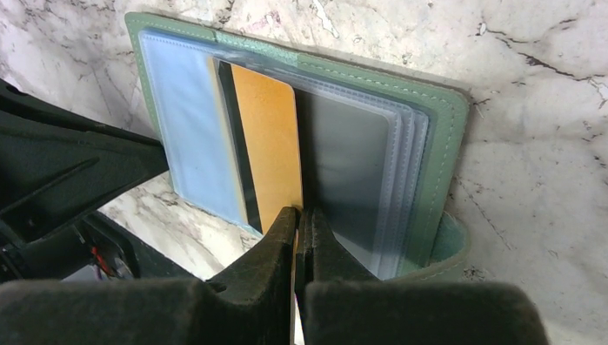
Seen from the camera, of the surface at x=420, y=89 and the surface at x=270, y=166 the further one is the surface at x=270, y=166.
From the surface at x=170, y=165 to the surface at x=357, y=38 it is 140mm.
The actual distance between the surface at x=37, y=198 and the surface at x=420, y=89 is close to 194mm.
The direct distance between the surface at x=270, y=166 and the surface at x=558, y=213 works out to 101mm.
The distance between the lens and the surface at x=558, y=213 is 101mm.
